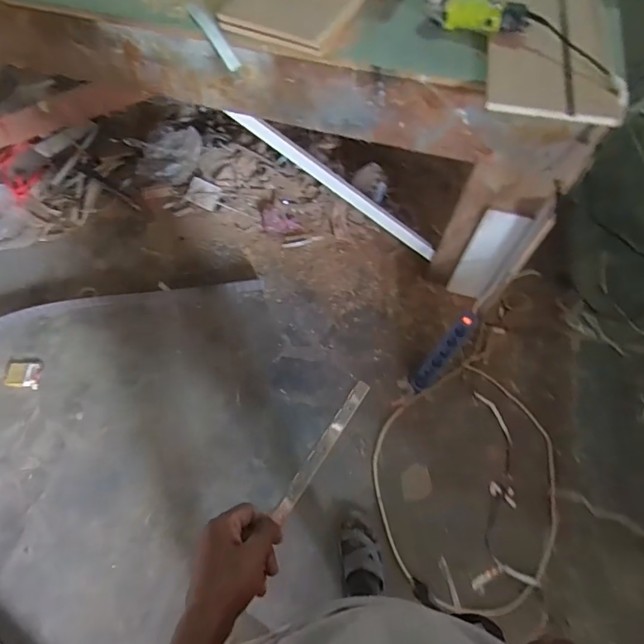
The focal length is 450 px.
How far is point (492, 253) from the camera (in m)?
1.424
